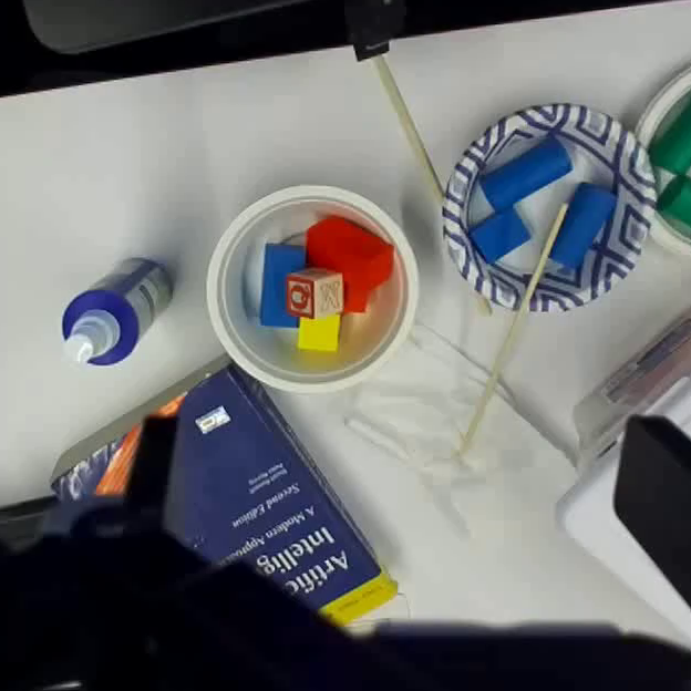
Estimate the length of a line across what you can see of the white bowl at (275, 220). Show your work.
Real size ≈ 15.5 cm
Edge pixels: (238, 362), (386, 214)
Apparent size = sqrt((386 - 238)^2 + (362 - 214)^2) = 209 px
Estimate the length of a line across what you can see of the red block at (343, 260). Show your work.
Real size ≈ 6.5 cm
Edge pixels: (307, 234), (378, 286)
Apparent size = sqrt((378 - 307)^2 + (286 - 234)^2) = 88 px
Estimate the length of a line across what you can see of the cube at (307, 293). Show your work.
Real size ≈ 4.2 cm
Edge pixels: (286, 293), (342, 293)
Apparent size = 342 - 286 = 56 px
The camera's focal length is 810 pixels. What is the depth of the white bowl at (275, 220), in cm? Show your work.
Depth = focal length * real size / apparent size = 810 * 15.5 / 209 = 60.1 cm
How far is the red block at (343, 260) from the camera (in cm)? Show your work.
Depth = focal length * real size / apparent size = 810 * 6.5 / 88 = 59.8 cm
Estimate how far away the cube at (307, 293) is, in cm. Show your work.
Depth = focal length * real size / apparent size = 810 * 4.2 / 56 = 60.8 cm
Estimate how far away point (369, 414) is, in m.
0.68
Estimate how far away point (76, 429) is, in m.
0.70
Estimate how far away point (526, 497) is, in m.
0.69
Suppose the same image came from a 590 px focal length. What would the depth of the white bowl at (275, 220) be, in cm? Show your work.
Depth = focal length * real size / apparent size = 590 * 15.5 / 209 = 43.8 cm
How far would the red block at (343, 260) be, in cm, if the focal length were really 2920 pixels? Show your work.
Depth = focal length * real size / apparent size = 2920 * 6.5 / 88 = 215.7 cm
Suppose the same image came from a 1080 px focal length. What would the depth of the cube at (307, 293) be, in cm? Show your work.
Depth = focal length * real size / apparent size = 1080 * 4.2 / 56 = 81.0 cm
